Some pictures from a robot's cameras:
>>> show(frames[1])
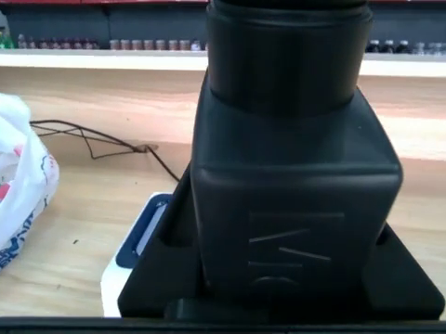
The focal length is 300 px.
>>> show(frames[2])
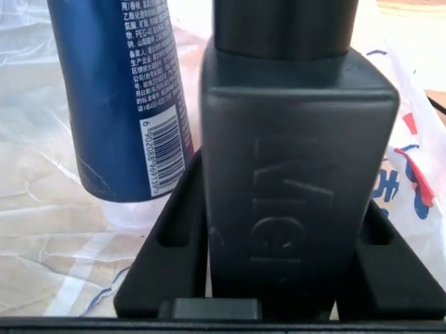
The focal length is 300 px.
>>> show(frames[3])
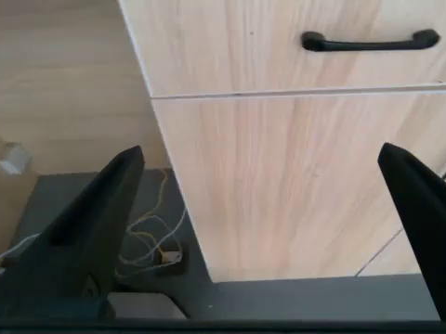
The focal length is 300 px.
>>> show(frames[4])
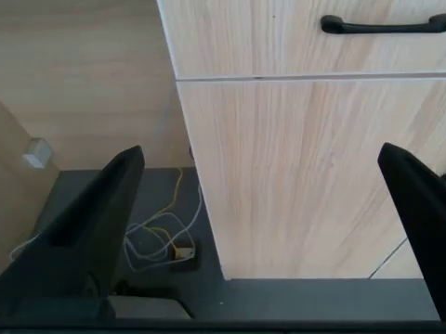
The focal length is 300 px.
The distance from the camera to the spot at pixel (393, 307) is 90.3 cm.
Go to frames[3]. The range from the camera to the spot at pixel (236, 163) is 48.3 cm.
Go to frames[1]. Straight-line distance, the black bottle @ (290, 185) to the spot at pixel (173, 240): 4.3 cm.
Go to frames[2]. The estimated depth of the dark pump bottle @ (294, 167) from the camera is 5.9 cm.
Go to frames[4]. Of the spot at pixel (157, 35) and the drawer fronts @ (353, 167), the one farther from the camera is the spot at pixel (157, 35).
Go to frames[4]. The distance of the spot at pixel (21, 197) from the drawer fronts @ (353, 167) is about 118.0 cm.
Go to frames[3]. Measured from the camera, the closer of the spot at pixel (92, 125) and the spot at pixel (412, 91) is the spot at pixel (412, 91).
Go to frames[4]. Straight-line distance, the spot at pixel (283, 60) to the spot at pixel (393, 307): 90.7 cm.
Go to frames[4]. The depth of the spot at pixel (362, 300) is 92.1 cm.
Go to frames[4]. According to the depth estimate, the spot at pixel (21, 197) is 117.5 cm from the camera.
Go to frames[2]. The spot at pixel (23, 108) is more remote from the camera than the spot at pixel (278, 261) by 11.5 cm.
